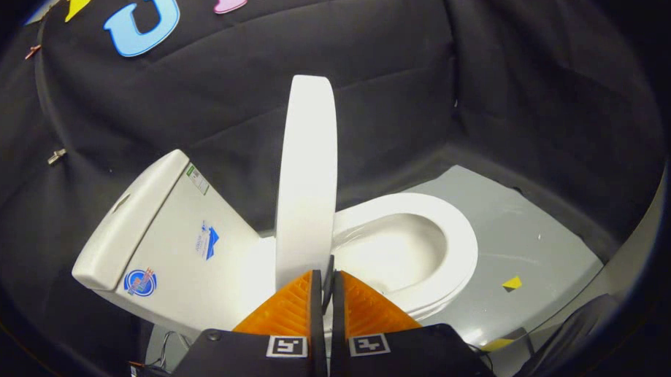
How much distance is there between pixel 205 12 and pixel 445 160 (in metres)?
1.325

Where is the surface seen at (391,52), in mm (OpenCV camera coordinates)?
(222, -583, 725)

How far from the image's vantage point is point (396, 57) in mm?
744

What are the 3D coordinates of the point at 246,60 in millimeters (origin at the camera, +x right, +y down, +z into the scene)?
(-295, -487, 630)

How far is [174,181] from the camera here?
0.384 metres

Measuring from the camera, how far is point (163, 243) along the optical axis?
11.51 inches

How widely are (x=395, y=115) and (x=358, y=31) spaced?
428mm

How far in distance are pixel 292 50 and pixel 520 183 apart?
116.2cm

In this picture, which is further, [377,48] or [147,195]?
[377,48]

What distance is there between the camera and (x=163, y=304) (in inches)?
9.00

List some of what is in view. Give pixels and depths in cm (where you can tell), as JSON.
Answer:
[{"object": "small yellow marker", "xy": [512, 283]}, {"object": "tank", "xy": [171, 240], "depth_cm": 31.7}, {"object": "grey floor", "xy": [529, 247]}]

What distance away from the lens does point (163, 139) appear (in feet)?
2.342

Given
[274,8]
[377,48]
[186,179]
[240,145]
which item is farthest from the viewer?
[240,145]

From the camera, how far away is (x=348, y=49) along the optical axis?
0.688 m

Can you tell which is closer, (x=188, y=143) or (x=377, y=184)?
(x=188, y=143)

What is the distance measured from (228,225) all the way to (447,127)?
1.077 metres

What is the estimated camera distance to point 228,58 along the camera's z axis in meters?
0.606

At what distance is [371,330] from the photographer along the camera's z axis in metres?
0.076
